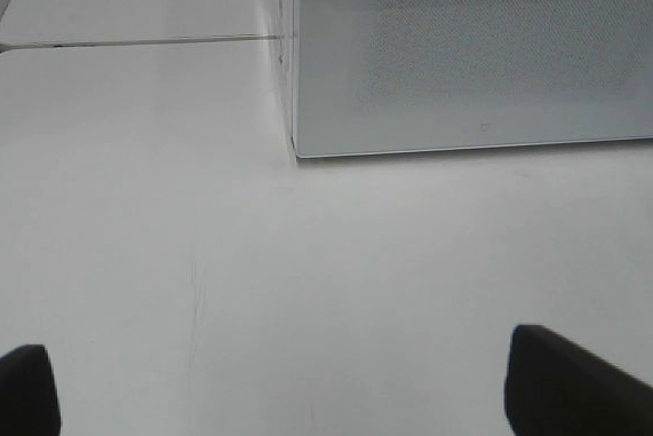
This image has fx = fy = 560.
tool-frame planar gripper move to the microwave at column 390, row 70: 9.3 centimetres to the right, 3.5 centimetres up
jaw tips to the microwave at column 390, row 70 forward along the approach axis: 38.4 centimetres
